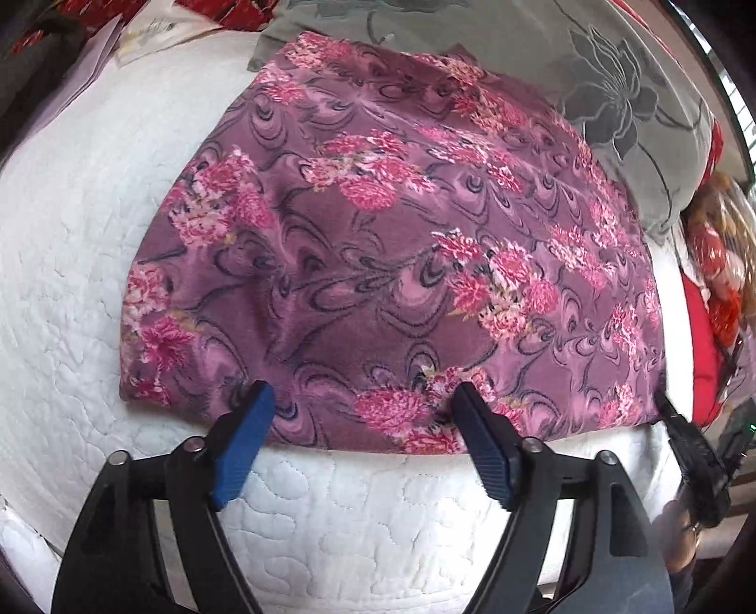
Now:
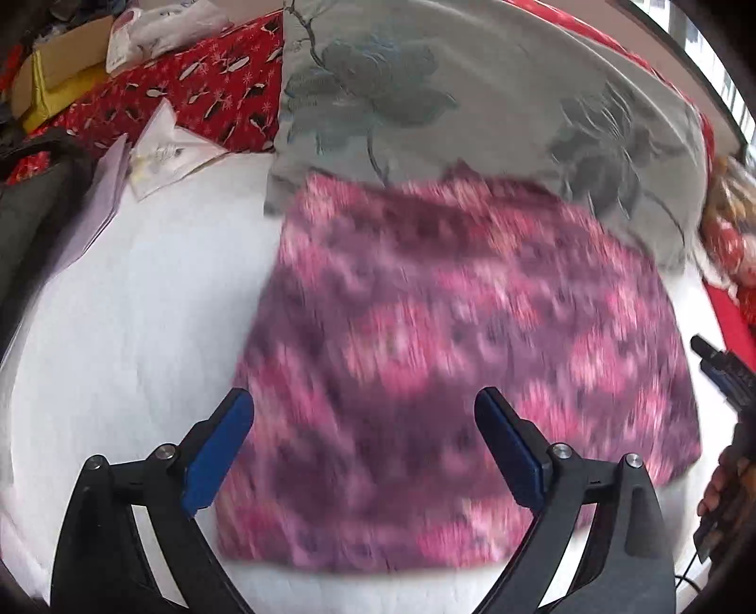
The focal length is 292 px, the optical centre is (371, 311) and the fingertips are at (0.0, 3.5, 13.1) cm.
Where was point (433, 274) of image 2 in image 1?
[412, 123]
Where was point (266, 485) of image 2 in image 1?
[187, 289]
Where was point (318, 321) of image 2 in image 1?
[282, 135]
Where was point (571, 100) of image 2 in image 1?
[582, 37]
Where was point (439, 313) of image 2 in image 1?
[414, 150]
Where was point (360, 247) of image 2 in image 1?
[340, 91]
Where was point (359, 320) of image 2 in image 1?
[326, 143]
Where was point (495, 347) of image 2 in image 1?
[472, 191]
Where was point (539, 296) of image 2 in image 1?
[522, 171]
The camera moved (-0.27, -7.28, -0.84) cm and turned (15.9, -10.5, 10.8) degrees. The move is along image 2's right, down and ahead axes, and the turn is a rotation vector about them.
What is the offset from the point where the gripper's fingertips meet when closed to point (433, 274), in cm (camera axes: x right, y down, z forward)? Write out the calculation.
Same point in image 1: (412, 123)
Lens distortion: too large to triangulate
Estimated depth ≈ 20.2 cm
Right of the camera ≈ 4.4 cm
Down from the camera ≈ -2.7 cm
Offset = (right, down, depth) − fingertips = (4.4, -2.7, 20.2) − (0.0, 3.5, 13.1) = (4.4, -6.2, 7.1) cm
If I closed now, would that point be between the fingertips? no
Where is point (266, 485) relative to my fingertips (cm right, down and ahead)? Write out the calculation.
Same point in image 1: (187, 289)
Lens distortion: too large to triangulate
Estimated depth ≈ 14.4 cm
Right of the camera ≈ -6.3 cm
Down from the camera ≈ 10.4 cm
Offset = (right, down, depth) − fingertips = (-6.3, 10.4, 14.4) − (0.0, 3.5, 13.1) = (-6.3, 6.9, 1.3) cm
If I closed now, would that point be between the fingertips? no
